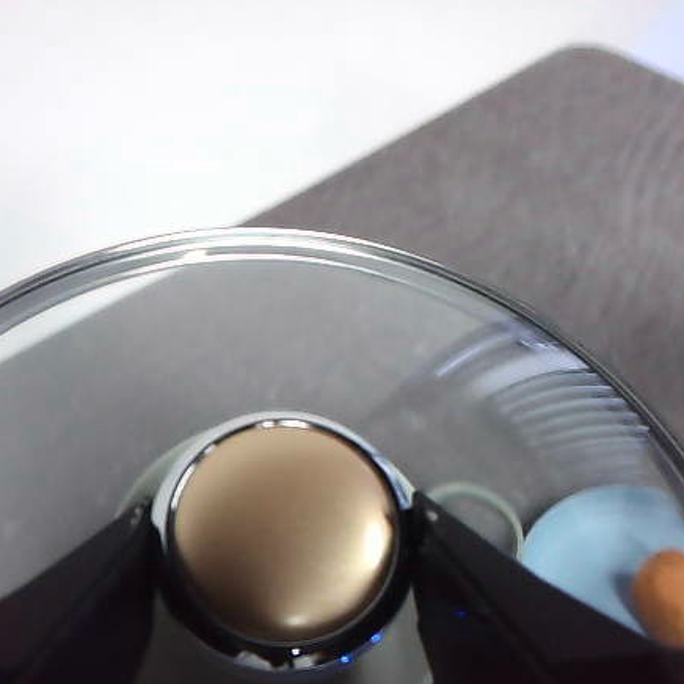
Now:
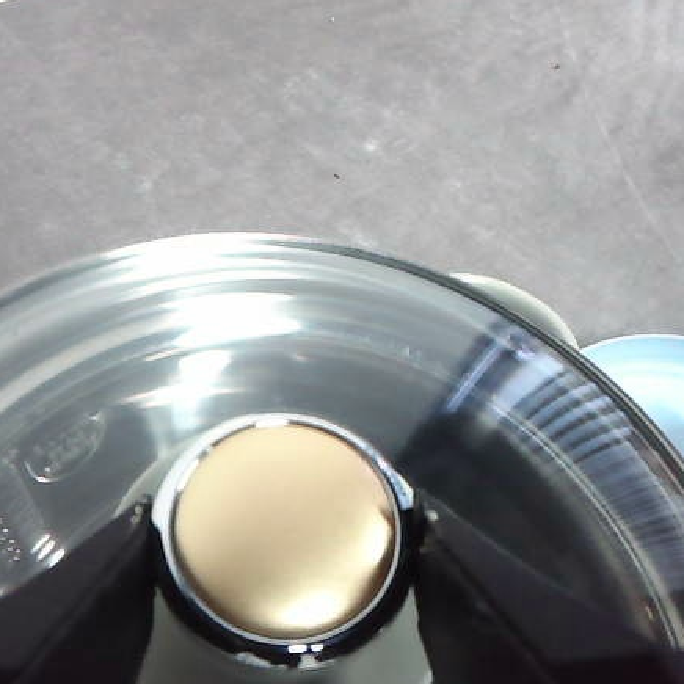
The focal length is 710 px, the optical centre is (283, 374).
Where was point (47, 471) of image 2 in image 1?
hidden
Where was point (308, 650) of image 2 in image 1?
moved
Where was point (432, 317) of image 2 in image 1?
hidden
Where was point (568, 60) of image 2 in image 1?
[569, 254]
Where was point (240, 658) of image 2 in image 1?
moved
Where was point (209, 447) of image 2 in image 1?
moved
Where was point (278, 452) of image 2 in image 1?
moved
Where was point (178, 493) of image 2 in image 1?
moved
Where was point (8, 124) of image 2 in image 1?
[179, 355]
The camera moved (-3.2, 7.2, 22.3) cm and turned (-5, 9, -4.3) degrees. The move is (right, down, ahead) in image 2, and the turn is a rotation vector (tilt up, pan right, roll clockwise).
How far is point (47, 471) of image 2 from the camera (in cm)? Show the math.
In image 1: hidden, so can't triangulate
Depth: about 18.5 cm
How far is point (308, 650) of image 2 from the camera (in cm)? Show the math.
In image 1: it moved, so can't triangulate
Depth: about 10.3 cm
